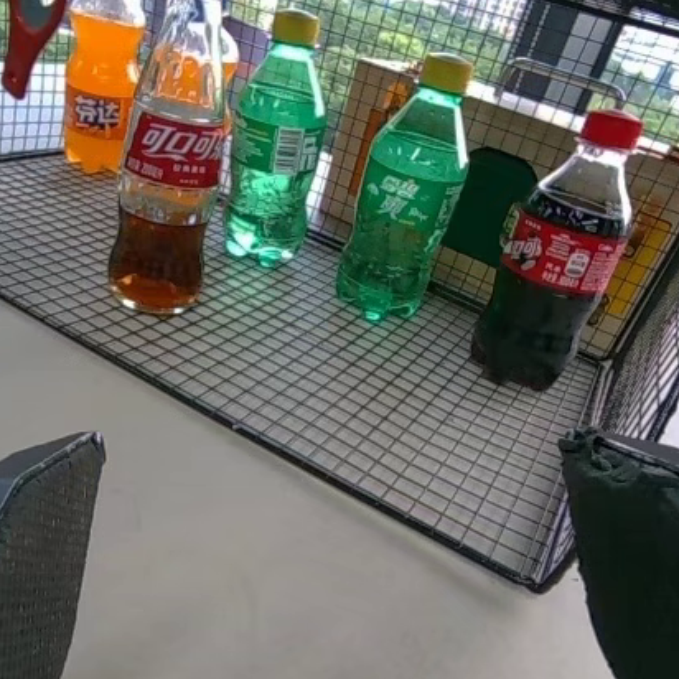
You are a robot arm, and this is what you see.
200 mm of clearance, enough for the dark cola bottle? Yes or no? yes
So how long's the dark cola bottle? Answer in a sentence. A ruler laid along the dark cola bottle would read about 158 mm.
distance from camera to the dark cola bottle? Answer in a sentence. Relative to the camera, the dark cola bottle sits at a depth of 356 mm.
